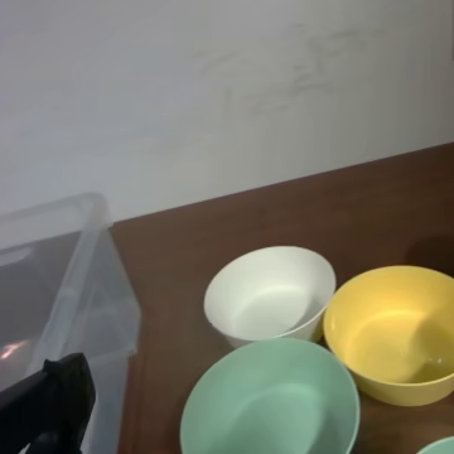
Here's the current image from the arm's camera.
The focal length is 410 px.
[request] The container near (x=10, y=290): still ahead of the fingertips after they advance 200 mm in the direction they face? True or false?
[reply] True
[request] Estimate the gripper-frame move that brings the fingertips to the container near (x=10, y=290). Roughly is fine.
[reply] 29 cm to the left; 16 cm down; 28 cm forward
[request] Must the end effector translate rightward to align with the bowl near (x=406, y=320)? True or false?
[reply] True
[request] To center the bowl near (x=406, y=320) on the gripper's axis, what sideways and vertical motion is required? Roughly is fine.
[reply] 10 cm to the right; 16 cm down
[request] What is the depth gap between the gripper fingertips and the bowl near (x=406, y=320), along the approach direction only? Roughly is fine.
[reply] 22 cm
